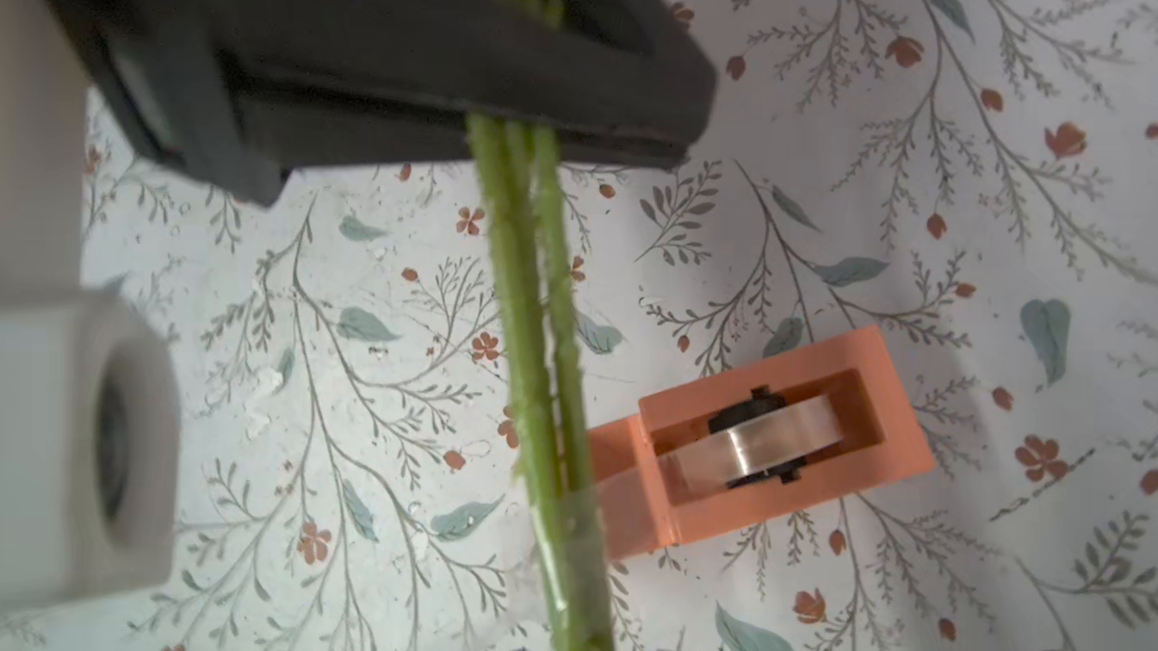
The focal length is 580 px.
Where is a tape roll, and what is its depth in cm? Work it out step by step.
Location: (795, 430)
Opposite edges: (681, 475), (836, 415)
Span in pixels = √((836 − 681)² + (475 − 415)²) = 166 px
Physical span ≈ 4.8 cm
Depth = focal length × physical span / span in pixels = 580 × 4.8 / 166 = 16.8 cm
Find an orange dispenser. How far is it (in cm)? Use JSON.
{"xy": [658, 505], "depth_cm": 18.7}
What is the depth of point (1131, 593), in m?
0.203
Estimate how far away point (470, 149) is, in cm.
10.4
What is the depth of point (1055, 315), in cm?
22.9
